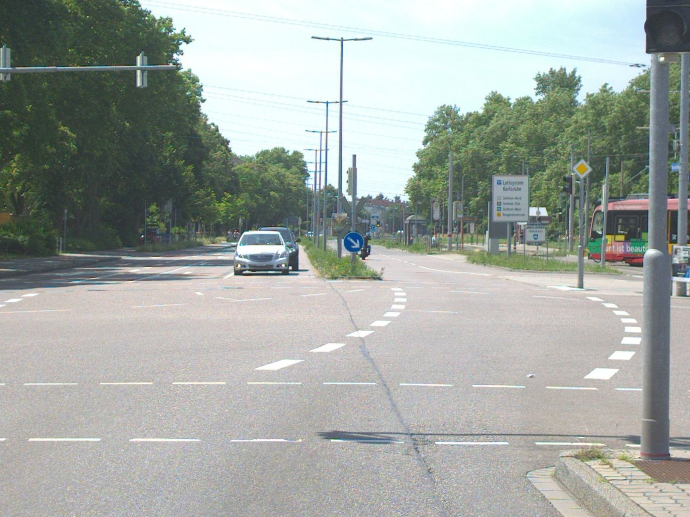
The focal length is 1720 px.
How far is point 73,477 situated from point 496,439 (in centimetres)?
340

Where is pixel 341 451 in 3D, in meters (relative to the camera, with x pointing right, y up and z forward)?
(-0.02, -1.29, 11.56)

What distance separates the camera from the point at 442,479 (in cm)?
1022

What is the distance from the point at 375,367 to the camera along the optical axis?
1826 cm

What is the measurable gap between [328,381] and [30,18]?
1497 inches

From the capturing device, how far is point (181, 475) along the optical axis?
10.4 metres

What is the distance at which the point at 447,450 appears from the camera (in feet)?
38.2

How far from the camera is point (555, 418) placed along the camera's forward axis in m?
13.8

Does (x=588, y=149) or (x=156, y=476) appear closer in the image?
(x=156, y=476)

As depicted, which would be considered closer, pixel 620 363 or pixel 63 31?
pixel 620 363

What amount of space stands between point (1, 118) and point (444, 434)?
54645mm

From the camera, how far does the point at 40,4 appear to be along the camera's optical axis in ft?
173

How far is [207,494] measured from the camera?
9641mm

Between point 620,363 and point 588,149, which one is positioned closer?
point 620,363

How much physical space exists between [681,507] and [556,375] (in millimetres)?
9426

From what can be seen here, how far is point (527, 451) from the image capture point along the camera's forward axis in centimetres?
1174

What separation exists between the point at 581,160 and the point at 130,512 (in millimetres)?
38719

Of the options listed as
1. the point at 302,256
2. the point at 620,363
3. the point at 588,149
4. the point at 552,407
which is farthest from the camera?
the point at 302,256

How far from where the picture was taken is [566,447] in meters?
12.0

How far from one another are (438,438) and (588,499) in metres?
3.10

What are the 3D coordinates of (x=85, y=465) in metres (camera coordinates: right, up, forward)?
(-1.61, -1.28, 10.66)

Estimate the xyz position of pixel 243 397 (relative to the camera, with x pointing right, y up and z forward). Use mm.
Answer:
(-890, -1210, 15050)

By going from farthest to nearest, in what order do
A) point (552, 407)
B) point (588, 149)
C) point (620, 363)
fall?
point (588, 149) → point (620, 363) → point (552, 407)
